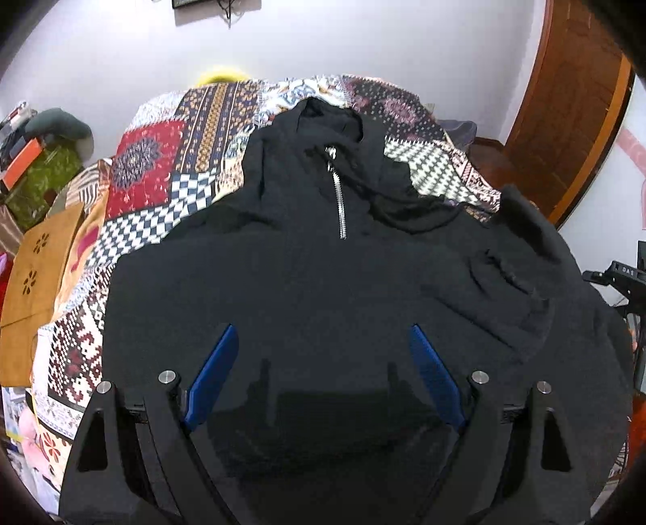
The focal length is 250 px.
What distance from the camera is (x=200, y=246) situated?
0.22 m

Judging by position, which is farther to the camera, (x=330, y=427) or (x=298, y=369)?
(x=298, y=369)

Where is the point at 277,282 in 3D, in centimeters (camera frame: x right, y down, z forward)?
(-4.0, 2.0, 21.2)

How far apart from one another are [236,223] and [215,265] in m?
0.05

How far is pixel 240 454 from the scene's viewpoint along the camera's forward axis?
0.13 m

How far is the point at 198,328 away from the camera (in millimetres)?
179

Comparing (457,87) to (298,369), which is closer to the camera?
(298,369)

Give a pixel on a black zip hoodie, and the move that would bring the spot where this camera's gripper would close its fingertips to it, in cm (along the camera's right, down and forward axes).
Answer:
(323, 274), offset (0.0, -2.2, 9.3)

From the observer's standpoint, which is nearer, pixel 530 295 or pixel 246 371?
pixel 246 371

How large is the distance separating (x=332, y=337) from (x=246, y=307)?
0.07 metres

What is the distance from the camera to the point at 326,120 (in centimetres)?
33.5

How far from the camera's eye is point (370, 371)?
17.7cm

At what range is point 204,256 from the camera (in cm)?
21.5

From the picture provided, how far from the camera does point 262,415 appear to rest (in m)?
0.15

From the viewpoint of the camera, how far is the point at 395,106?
1.686 feet

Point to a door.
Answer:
(573, 101)

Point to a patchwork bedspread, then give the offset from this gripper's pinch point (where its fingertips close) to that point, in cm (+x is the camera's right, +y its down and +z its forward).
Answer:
(157, 161), offset (-28.8, -20.6, 20.3)

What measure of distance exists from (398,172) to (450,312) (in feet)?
0.60

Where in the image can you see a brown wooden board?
(36, 282)

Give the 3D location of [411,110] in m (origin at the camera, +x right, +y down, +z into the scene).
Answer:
(0.226, -0.384, 0.526)

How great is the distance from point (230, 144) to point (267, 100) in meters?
0.15
